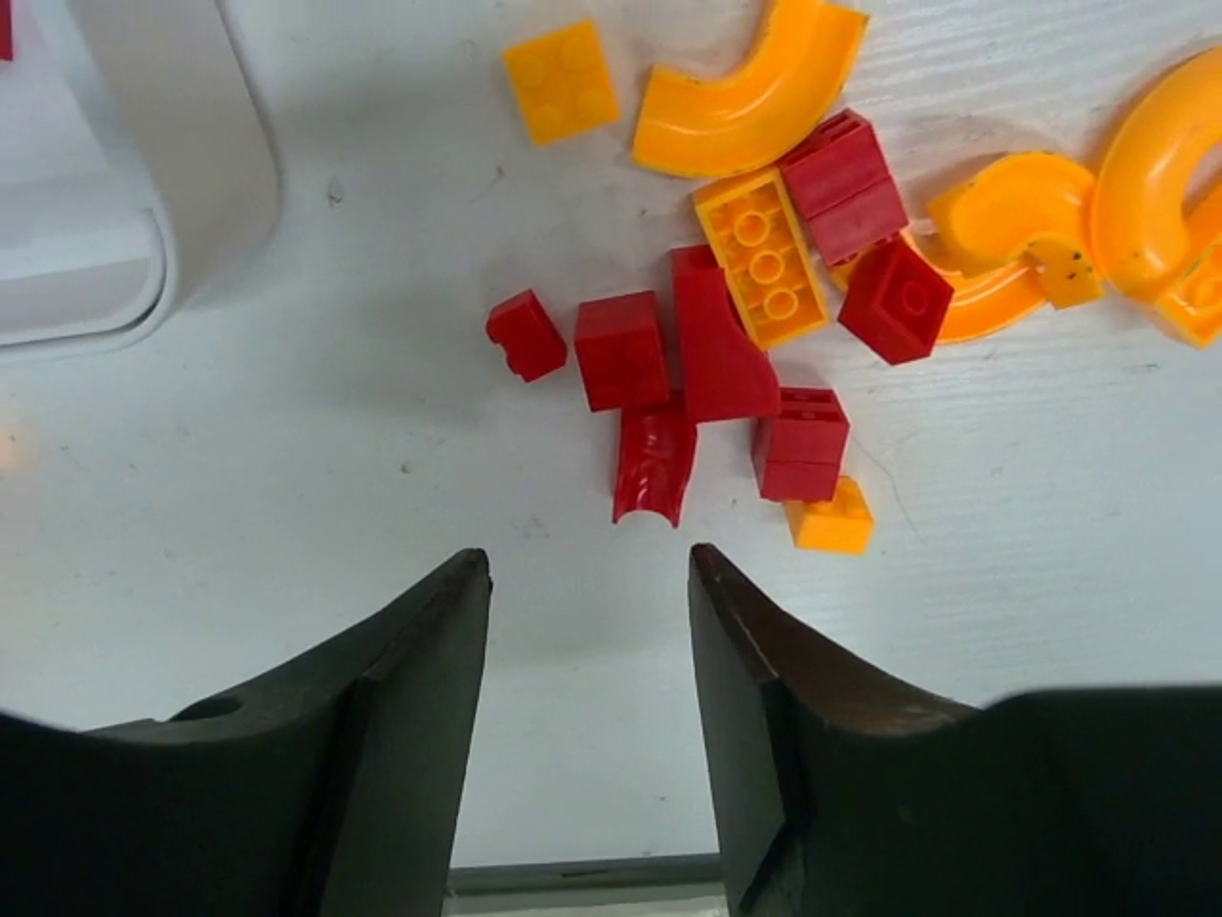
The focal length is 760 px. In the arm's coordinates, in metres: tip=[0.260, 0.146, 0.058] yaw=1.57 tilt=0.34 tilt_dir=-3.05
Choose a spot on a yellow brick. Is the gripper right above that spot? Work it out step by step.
Yellow brick: at (558, 71)
Spot straight below the gripper: (597, 470)
Error right in the image ≈ -0.004 m
Error up in the image ≈ 0.085 m
Image right, in the arm's axes = (cos(yaw), sin(yaw)) = (cos(1.57), sin(1.57)) = (0.001, 1.000)
Image up, in the arm's axes = (-sin(yaw), cos(yaw)) = (-1.000, 0.001)
Move = error right × image right + error up × image up = -0.004 × (0.001, 1.000) + 0.085 × (-1.000, 0.001) = (-0.085, -0.004) m
Target = tip + move = (0.260, 0.146) + (-0.085, -0.004) = (0.175, 0.142) m
Length of the move = √((-0.085)² + (-0.004)²) = 0.085 m
Lined up (within 0.02 m)? 0.085 ≥ 0.02, so no
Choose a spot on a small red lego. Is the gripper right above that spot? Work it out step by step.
Small red lego: at (520, 325)
Spot straight below the gripper: (597, 470)
Error right in the image ≈ -0.014 m
Error up in the image ≈ 0.039 m
Image right, in the arm's axes = (cos(yaw), sin(yaw)) = (cos(1.57), sin(1.57)) = (0.001, 1.000)
Image up, in the arm's axes = (-sin(yaw), cos(yaw)) = (-1.000, 0.001)
Move = error right × image right + error up × image up = -0.014 × (0.001, 1.000) + 0.039 × (-1.000, 0.001) = (-0.039, -0.014) m
Target = tip + move = (0.260, 0.146) + (-0.039, -0.014) = (0.221, 0.132) m
Length of the move = √((-0.039)² + (-0.014)²) = 0.041 m
Lined up (within 0.02 m)? 0.041 ≥ 0.02, so no
